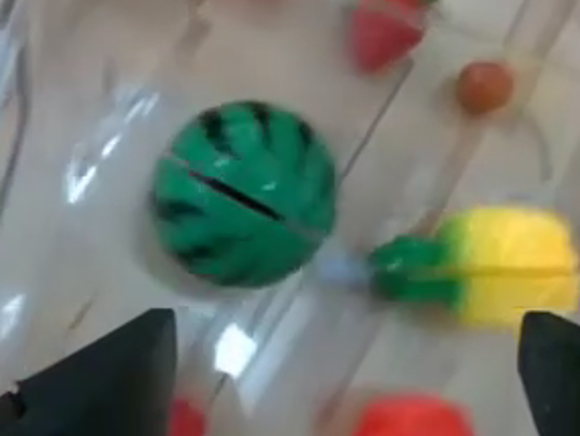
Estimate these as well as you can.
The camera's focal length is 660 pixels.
Q1. The lime green fruit at (242, 189) less wide than 0.04 metres? (Y/N)
A1. N

Q2. Give the depth of the lime green fruit at (242, 189) relative to the camera. In meters, please.
A2. roughly 0.20 metres

